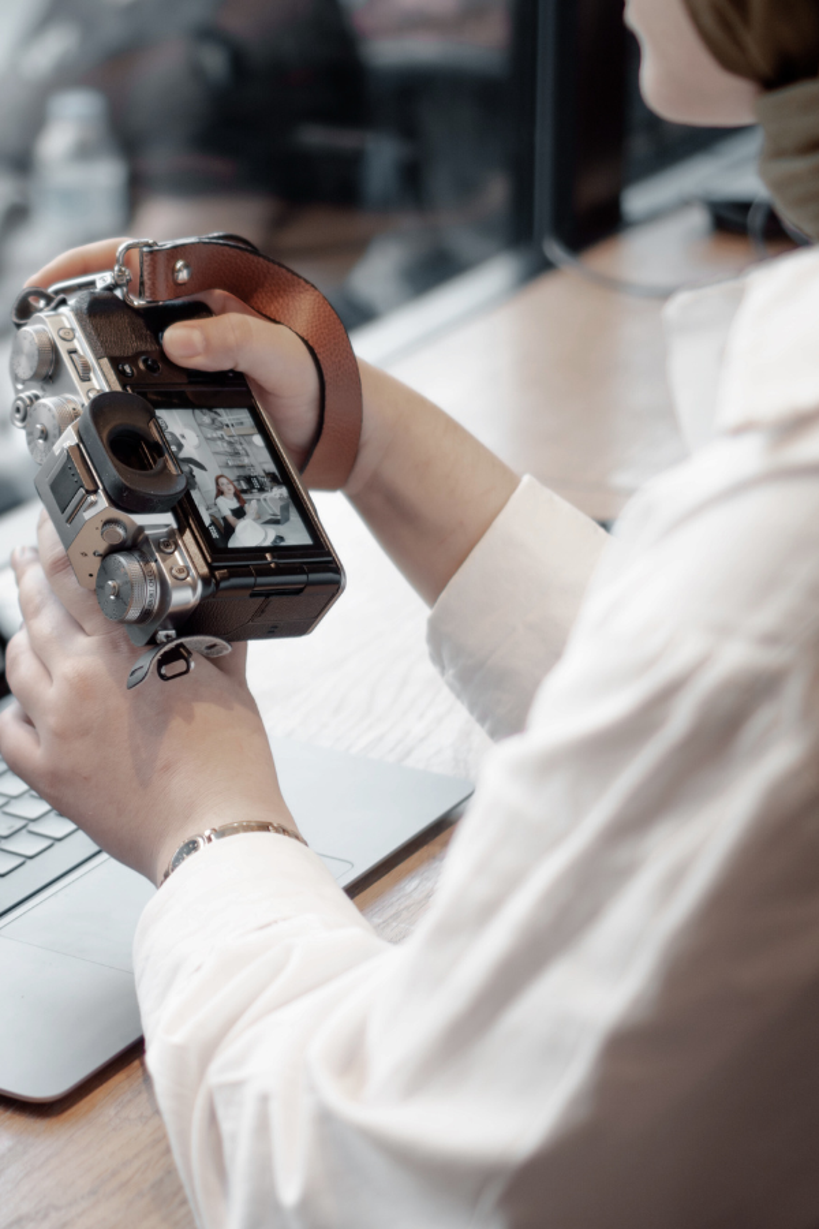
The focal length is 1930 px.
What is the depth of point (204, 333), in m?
0.623
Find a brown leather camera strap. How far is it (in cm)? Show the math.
Location: (280, 309)
Endpoints: (193, 241), (359, 437)
Span in pixels = √((359 − 193)² + (437 − 241)²) = 257 px
Physical span ≈ 8.8 cm
Depth = focal length × physical span / span in pixels = 1930 × 8.8 / 257 = 66.1 cm
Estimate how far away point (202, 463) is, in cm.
59.3
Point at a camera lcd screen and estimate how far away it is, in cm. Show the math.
Location: (234, 478)
Endpoints: (175, 407), (284, 546)
Span in pixels = √((284 − 175)² + (546 − 407)²) = 177 px
Physical span ≈ 5.5 cm
Depth = focal length × physical span / span in pixels = 1930 × 5.5 / 177 = 60.0 cm
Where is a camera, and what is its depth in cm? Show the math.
Location: (163, 478)
Endpoints: (32, 290), (273, 634)
Span in pixels = √((273 − 32)² + (634 − 290)²) = 420 px
Physical span ≈ 12.8 cm
Depth = focal length × physical span / span in pixels = 1930 × 12.8 / 420 = 58.8 cm
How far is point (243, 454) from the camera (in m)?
0.607
